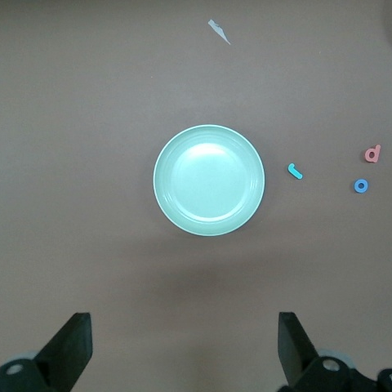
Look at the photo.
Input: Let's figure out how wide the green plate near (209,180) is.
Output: 19.8 centimetres
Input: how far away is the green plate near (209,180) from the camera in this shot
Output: 58.2 centimetres
